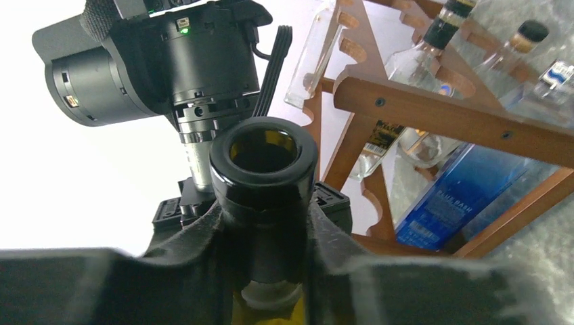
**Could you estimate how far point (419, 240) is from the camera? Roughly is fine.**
41 cm.

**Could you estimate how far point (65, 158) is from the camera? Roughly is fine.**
68 cm.

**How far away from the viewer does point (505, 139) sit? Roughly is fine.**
24 cm.

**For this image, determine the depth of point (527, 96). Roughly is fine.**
27 cm.

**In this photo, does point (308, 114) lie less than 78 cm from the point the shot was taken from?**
Yes.

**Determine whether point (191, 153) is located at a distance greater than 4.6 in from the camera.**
Yes.

